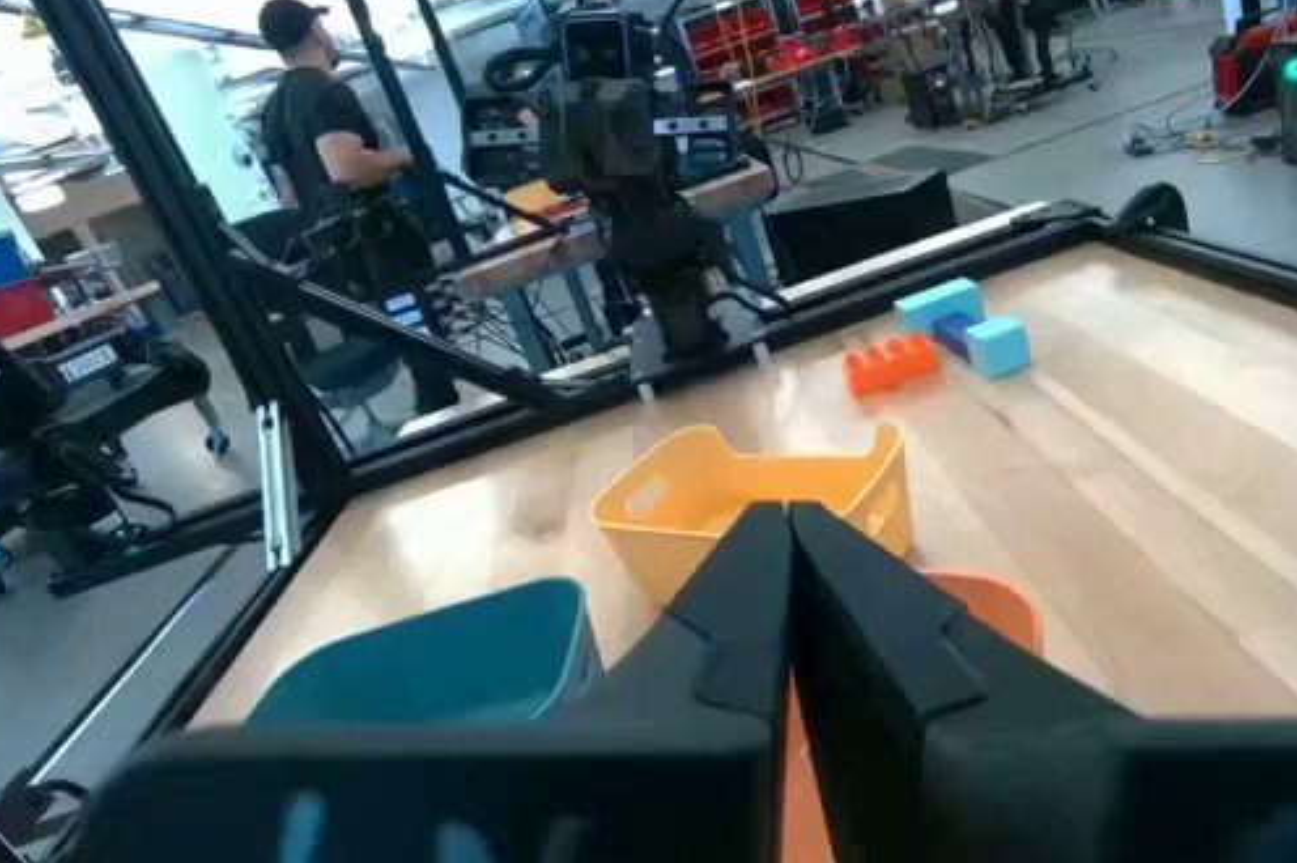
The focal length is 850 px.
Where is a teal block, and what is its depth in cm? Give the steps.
Position in the image: (953, 299)
Endpoints: (900, 318), (978, 297)
Size in the image = sqrt((978 - 900)**2 + (318 - 297)**2) = 81 px
Actual size ~ 6.1 cm
Depth = focal length * actual size / size in the image = 850 * 6.1 / 81 = 64.0 cm
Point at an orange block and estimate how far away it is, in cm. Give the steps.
Position in the image: (892, 359)
Endpoints: (845, 378), (934, 348)
Size in the image = sqrt((934 - 845)**2 + (378 - 348)**2) = 94 px
Actual size ~ 6.7 cm
Depth = focal length * actual size / size in the image = 850 * 6.7 / 94 = 60.6 cm
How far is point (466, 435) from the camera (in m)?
0.77
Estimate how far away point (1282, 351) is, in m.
0.47
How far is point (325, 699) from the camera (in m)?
0.38
